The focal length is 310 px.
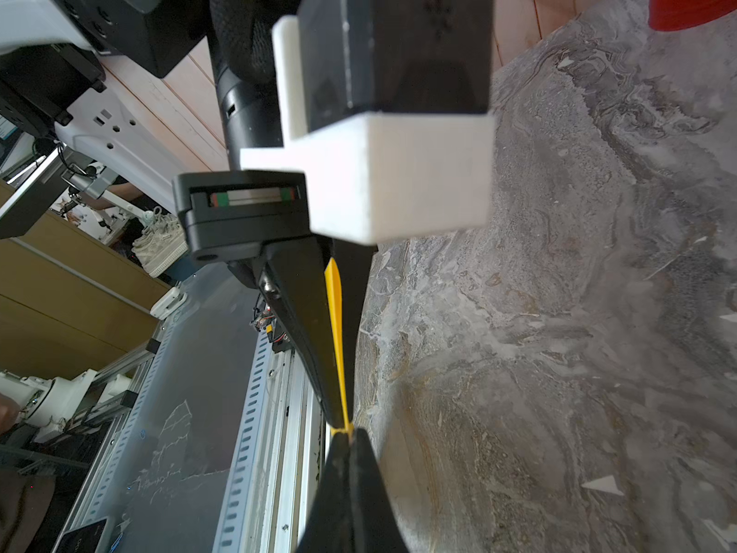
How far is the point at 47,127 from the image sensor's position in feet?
0.903

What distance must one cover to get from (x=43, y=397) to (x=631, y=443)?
1.146 m

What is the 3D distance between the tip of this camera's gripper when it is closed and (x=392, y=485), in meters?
0.217

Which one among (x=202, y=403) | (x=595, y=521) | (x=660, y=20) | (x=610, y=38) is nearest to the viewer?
(x=595, y=521)

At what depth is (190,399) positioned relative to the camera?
20.99 inches

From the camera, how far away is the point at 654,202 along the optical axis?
0.279 metres

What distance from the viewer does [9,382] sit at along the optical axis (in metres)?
0.720

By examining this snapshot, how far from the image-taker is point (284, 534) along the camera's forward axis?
30.5cm

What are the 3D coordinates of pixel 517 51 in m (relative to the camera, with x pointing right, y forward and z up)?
(0.252, 0.537, 0.359)

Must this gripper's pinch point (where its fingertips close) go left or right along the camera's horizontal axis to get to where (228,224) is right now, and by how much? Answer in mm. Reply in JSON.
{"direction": "left", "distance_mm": 43}

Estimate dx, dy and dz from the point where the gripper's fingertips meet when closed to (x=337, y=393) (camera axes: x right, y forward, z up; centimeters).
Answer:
(-0.8, 2.9, 0.5)

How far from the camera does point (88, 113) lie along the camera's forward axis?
0.279 meters

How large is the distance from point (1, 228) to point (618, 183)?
116.1 centimetres

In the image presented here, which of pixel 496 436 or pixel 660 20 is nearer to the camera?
pixel 496 436

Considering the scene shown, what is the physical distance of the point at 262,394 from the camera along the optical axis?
434 mm

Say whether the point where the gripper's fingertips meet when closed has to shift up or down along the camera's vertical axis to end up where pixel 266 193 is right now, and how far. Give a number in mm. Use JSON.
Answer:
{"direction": "up", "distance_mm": 77}

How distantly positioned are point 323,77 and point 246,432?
0.452 meters

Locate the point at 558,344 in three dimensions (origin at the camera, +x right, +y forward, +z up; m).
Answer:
(0.155, 0.262, -0.051)

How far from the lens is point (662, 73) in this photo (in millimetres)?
346

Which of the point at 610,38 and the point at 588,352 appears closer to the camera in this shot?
the point at 588,352

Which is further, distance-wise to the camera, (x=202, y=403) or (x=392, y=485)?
(x=202, y=403)

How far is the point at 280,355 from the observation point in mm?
457

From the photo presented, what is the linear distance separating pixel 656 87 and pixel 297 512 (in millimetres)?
554

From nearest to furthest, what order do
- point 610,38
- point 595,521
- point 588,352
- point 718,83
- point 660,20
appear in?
point 595,521 < point 588,352 < point 718,83 < point 660,20 < point 610,38

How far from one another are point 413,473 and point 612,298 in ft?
0.693

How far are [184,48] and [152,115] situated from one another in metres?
0.649

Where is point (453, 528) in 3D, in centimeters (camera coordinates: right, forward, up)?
(6.2, 23.5, -17.4)
